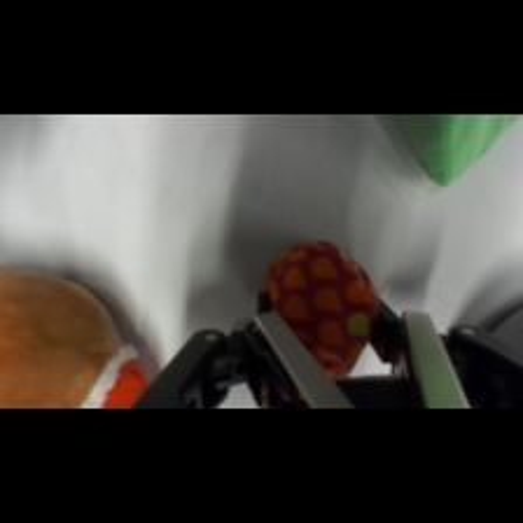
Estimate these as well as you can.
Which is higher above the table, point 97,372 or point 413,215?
Point 97,372
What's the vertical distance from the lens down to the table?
About 6.4 in
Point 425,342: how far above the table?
About 3.1 in
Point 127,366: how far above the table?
About 1.3 in
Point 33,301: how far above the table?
About 1.7 in
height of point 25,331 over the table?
About 2.1 in
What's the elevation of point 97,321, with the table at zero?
About 1.2 in
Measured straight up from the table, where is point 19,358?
About 2.3 in
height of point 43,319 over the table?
About 1.8 in
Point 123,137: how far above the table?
About 0.0 in
